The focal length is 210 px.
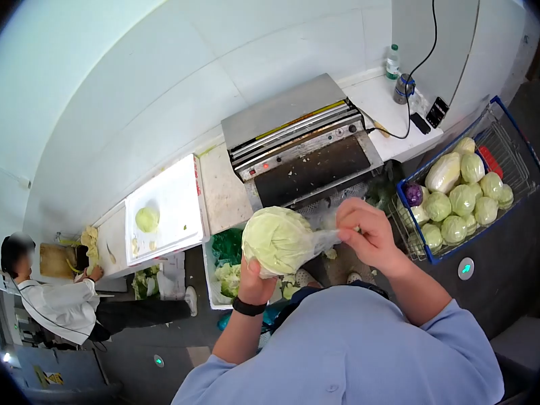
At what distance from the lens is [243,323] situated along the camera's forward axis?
1.145ft

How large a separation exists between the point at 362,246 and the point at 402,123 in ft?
2.457

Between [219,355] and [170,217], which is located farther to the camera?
[170,217]

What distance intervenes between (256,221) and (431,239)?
71.7 centimetres

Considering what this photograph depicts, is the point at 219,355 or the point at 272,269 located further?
the point at 219,355

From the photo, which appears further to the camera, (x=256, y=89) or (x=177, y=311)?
(x=177, y=311)

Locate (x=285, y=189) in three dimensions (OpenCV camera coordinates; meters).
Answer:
(0.051, -0.042, 0.690)

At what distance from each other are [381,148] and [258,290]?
0.680 m

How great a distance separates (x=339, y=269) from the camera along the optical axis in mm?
1322

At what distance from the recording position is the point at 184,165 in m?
0.987

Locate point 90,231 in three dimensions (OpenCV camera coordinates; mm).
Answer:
(-1501, 257, 1238)

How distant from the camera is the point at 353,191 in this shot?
112.9cm

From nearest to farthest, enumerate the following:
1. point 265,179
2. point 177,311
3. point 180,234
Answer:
1. point 265,179
2. point 180,234
3. point 177,311

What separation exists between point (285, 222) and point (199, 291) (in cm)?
167.2

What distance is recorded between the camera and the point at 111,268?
41.73 inches

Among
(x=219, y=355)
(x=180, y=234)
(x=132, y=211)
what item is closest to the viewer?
(x=219, y=355)

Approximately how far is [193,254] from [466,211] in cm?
199.2

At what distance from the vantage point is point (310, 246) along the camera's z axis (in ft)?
1.059

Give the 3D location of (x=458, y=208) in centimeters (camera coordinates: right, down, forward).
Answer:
(72.6, 3.1, 55.3)

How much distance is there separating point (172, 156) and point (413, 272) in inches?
44.71

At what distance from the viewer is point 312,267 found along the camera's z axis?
1375 mm

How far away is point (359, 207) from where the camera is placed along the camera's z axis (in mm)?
262

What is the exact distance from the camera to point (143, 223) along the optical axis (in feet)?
2.887
